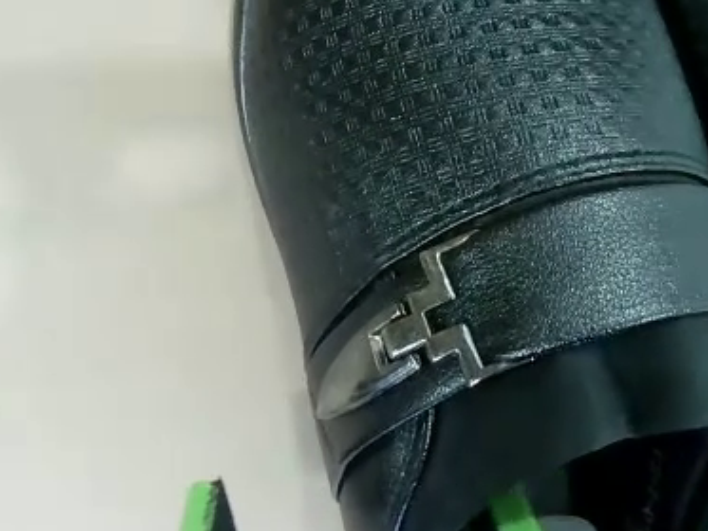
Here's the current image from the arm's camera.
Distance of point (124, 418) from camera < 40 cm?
yes

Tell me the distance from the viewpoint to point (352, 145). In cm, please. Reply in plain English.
Point (352, 145) has a depth from the camera of 12.1 cm.

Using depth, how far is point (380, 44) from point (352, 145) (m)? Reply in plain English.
The straight-line distance between point (380, 44) and point (352, 145) is 0.019 m.

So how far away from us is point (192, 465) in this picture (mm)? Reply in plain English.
From the lens, point (192, 465) is about 179 mm away.

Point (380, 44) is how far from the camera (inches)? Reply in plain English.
Relative to the camera, point (380, 44) sits at a depth of 4.7 in.

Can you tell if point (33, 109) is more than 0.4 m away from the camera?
no

